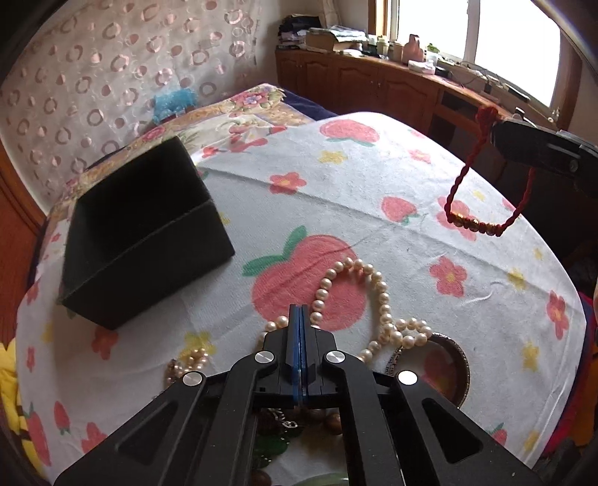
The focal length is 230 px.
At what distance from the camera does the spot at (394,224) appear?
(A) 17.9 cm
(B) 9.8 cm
A

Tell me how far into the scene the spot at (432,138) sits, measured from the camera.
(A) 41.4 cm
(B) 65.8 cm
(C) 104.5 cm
C

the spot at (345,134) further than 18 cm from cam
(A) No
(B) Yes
B

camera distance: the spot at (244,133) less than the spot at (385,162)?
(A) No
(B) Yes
A

